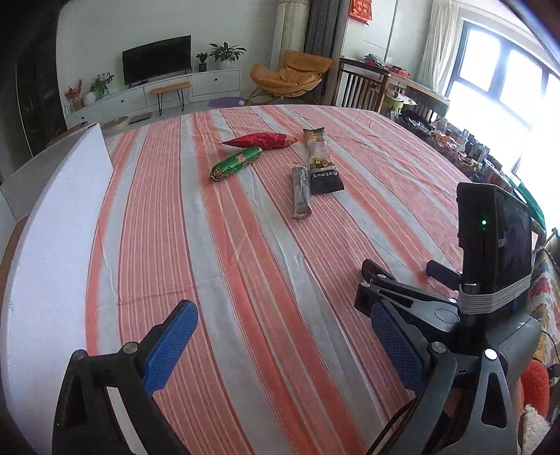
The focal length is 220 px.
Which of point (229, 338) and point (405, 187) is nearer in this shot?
point (229, 338)

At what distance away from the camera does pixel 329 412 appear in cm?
12.3

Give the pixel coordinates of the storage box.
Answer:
(53, 245)

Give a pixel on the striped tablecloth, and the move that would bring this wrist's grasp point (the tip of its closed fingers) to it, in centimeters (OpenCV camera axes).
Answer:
[245,245], offset (-3.7, -3.0, 8.4)

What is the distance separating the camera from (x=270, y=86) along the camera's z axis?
158.1cm

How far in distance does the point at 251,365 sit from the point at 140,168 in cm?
33.9

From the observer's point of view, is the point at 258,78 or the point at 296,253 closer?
the point at 296,253

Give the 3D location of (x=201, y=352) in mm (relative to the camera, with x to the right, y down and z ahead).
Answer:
(-64, 87, 144)

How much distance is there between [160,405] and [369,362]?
0.569ft

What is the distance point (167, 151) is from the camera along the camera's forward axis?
329 millimetres

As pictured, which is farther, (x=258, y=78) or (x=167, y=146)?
(x=258, y=78)

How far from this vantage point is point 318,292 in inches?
7.48

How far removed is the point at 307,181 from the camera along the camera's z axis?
278 mm

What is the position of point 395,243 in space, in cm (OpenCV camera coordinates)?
(13.8, 0.3, 23.9)

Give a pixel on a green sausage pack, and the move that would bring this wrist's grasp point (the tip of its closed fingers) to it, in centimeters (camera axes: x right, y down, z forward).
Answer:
(235, 163), offset (-6.5, -14.2, 14.9)

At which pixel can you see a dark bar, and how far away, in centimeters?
[301,191], 25.4 centimeters

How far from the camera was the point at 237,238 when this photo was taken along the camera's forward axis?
0.720ft

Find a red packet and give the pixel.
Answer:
(261, 141)

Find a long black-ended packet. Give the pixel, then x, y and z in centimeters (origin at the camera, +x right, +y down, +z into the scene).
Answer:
[320,161], at (5.9, -12.3, 31.6)

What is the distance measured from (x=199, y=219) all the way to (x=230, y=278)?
85 mm

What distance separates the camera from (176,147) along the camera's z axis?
1.104 feet

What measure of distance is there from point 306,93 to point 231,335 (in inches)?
108.70

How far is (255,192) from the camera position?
0.888 feet
